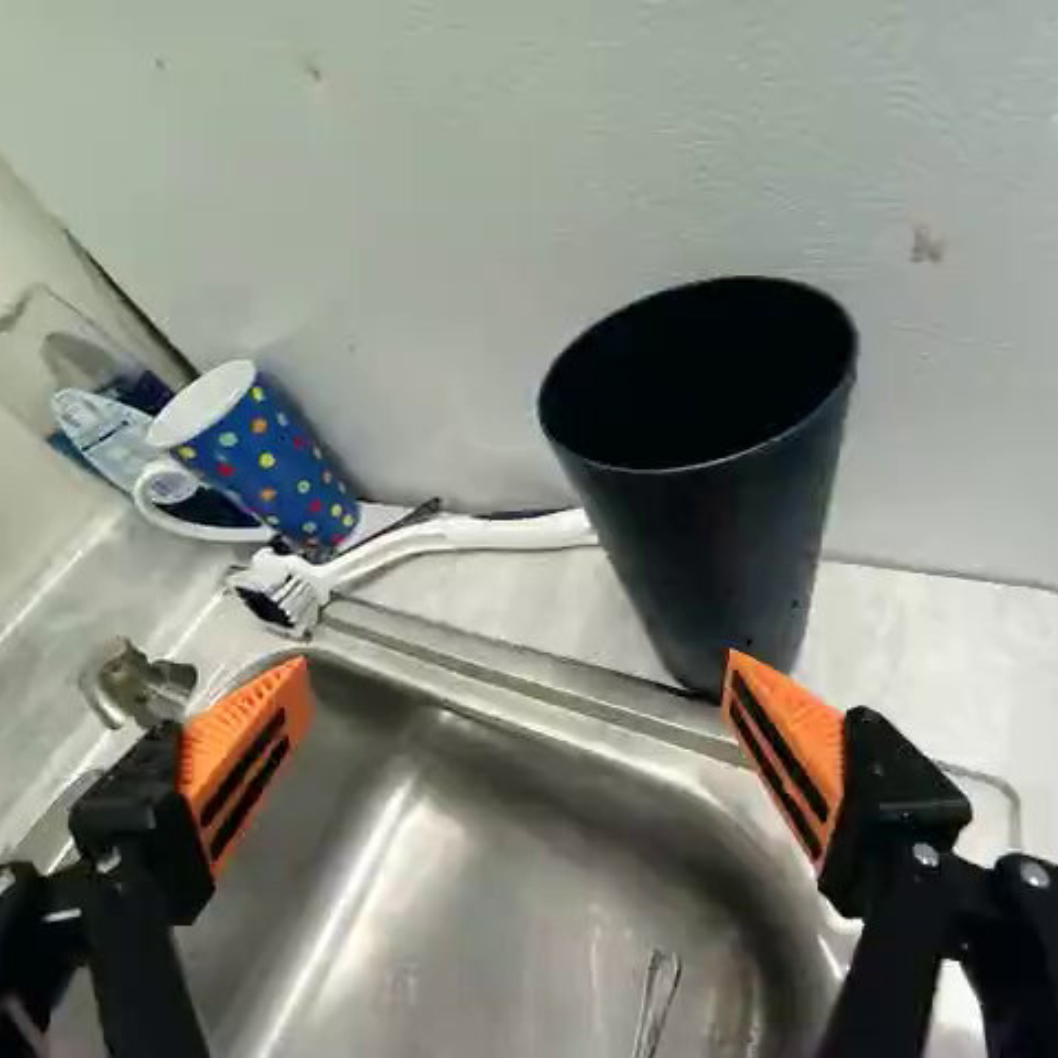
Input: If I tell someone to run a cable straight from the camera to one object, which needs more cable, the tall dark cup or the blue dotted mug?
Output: the blue dotted mug
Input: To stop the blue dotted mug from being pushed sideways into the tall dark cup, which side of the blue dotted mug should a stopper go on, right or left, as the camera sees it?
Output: right
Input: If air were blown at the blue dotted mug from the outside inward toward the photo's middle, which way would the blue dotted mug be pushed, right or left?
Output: right
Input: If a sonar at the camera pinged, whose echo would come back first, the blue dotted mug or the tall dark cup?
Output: the tall dark cup
